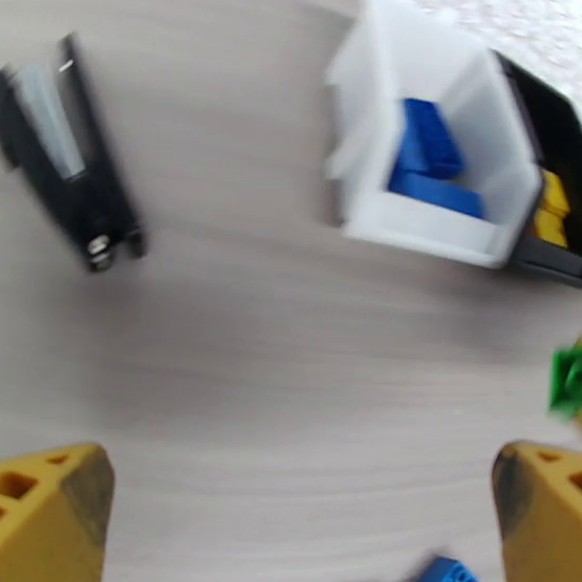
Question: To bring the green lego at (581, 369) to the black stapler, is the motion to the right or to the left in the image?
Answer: left

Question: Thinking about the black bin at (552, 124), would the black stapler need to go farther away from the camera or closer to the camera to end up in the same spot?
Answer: farther

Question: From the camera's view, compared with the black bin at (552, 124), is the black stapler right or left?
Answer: left

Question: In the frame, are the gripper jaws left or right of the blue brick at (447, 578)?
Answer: left

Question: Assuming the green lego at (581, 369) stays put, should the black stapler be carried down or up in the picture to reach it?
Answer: down

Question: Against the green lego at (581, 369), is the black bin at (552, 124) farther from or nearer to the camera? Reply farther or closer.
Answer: farther

